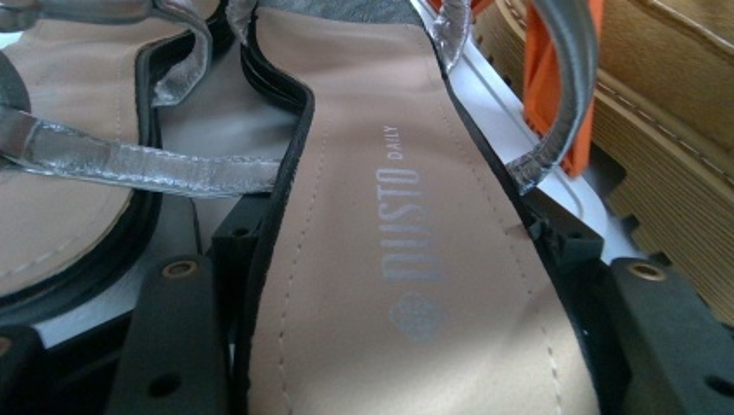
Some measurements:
Q1. Distance, pixel 476,256 to pixel 127,197 (millimetres)? Answer in JSON.
A1. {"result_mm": 71}

Q2. How far is pixel 64,211 located from pixel 682,99 (millimetres)? Answer in JSON.
A2. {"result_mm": 181}

Q3. For my depth test, please say which of pixel 476,256 and pixel 624,246 is the farther object. Answer in JSON.
A3. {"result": "pixel 624,246"}

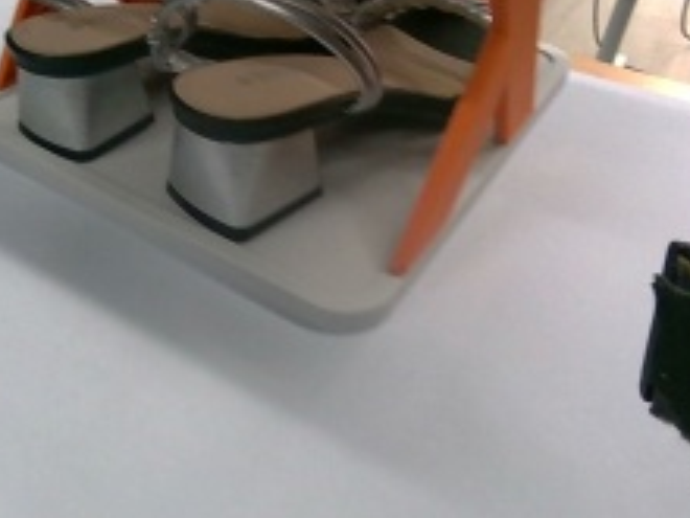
Q4. Distance, pixel 202,475 to pixel 346,102 (millimetres)? Answer in JSON.
A4. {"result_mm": 149}

Q5. How far is pixel 130,365 located from pixel 271,124 (millimetres)? Answer in JSON.
A5. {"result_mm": 99}

Q6. For my depth test, please say which of pixel 133,259 and pixel 202,475 is the farther object. Answer in JSON.
A6. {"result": "pixel 133,259"}

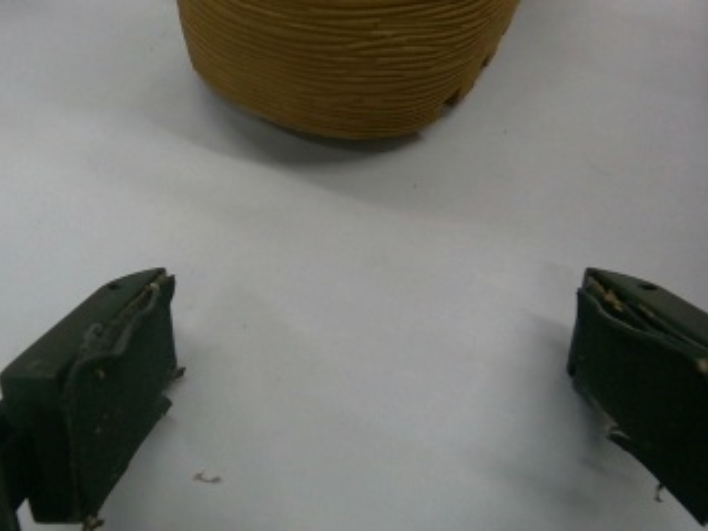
Q7. Distance, pixel 363,131 to pixel 503,370 (millimetres)? Answer in JSON.
A7. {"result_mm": 64}

Q8. How far is pixel 158,443 located from pixel 512,366 (millimetres)? Answer in JSON.
A8. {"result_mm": 74}

Q9. For my depth test, please say which of pixel 363,131 and pixel 109,379 is the farther object. Answer in JSON.
A9. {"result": "pixel 363,131"}

